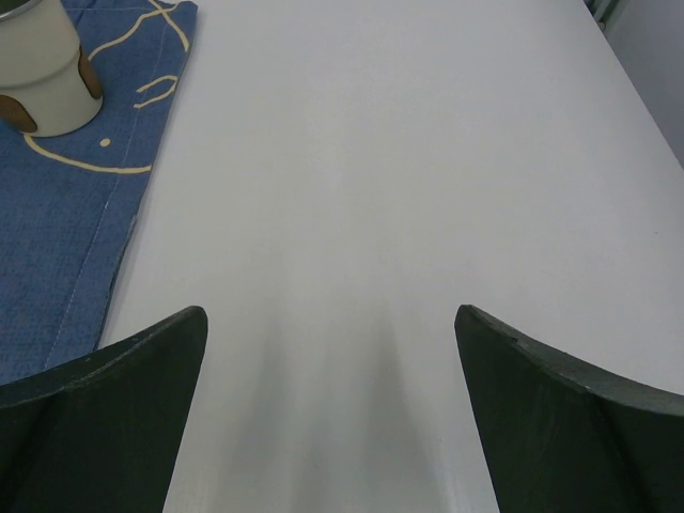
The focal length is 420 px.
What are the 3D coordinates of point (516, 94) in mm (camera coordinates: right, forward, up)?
(142, 337, 134)

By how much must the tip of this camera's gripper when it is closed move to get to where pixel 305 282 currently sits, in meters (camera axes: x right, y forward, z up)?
(-0.017, 0.088, 0.007)

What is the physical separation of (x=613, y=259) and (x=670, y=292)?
0.117ft

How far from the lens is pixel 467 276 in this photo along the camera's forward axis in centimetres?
24.5

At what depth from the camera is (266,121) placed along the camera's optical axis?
30.0 cm

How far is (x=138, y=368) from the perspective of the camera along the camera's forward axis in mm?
98

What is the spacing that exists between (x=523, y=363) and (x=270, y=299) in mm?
154

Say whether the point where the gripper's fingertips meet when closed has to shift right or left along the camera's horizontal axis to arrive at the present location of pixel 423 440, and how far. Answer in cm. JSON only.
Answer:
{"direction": "right", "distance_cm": 4.2}

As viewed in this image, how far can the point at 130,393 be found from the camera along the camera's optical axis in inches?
3.72

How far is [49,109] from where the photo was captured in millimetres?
264

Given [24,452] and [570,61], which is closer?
[24,452]

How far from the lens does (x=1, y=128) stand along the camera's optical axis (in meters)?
0.28

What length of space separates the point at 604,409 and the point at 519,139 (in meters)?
0.28

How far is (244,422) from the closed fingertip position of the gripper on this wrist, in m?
0.09

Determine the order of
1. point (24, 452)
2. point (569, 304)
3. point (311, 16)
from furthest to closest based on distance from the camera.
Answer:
point (311, 16), point (569, 304), point (24, 452)

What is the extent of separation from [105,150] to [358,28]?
0.24 metres

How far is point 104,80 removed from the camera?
30.7 centimetres

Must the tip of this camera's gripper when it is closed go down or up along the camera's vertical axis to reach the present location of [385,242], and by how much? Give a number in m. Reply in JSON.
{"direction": "up", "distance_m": 0.031}

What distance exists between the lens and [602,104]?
0.34 meters

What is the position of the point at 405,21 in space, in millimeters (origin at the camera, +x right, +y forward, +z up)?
(59, 382, 219)

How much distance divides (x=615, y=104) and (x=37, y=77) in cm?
41.5

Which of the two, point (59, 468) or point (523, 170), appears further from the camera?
point (523, 170)

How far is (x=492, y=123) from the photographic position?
1.038 feet

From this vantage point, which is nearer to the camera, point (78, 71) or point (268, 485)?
point (268, 485)

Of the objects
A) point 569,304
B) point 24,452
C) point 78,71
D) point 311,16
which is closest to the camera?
point 24,452

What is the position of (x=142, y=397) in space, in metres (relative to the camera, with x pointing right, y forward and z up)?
(-0.048, 0.100, -0.033)

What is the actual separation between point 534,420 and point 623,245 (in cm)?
22.3
